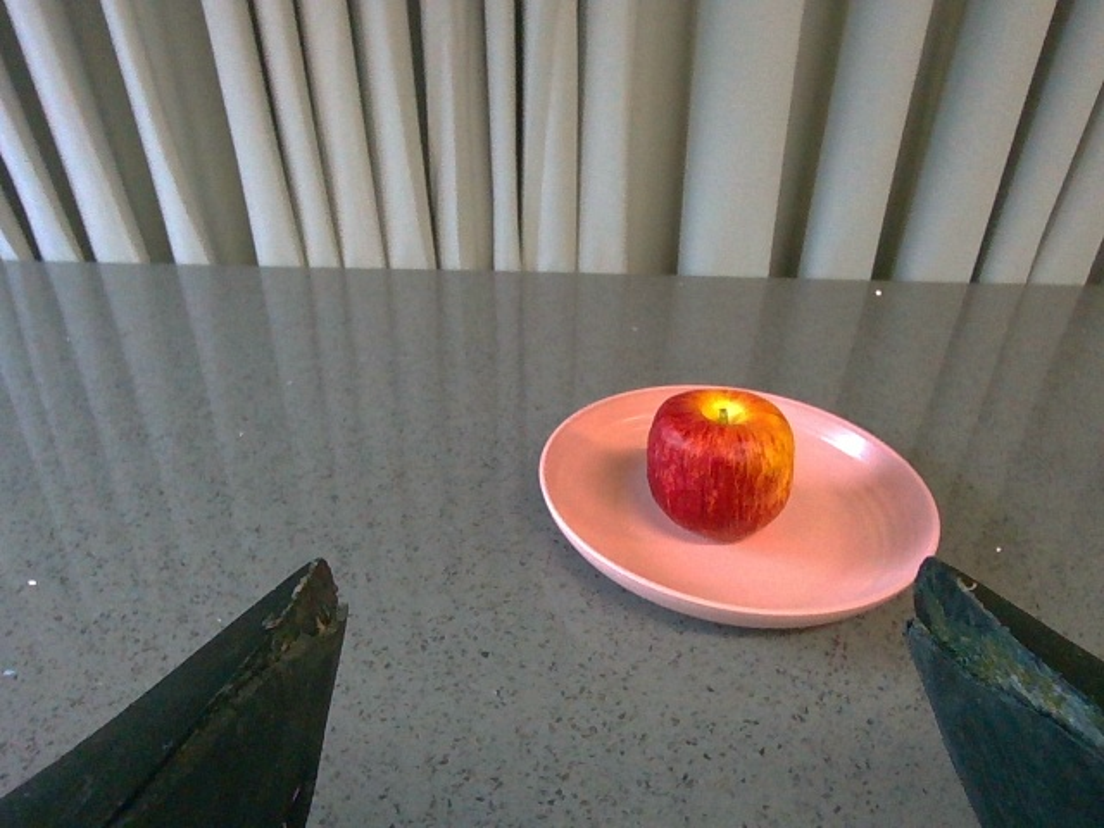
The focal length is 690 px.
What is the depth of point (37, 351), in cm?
53.9
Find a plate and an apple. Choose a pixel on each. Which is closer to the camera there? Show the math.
Plate: pixel (849, 542), depth ≈ 33.8 cm
Apple: pixel (718, 440), depth ≈ 30.4 cm
Comparison: 30.4 < 33.8
Closer to the camera: apple
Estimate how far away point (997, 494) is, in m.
0.388
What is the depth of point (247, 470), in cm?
39.4
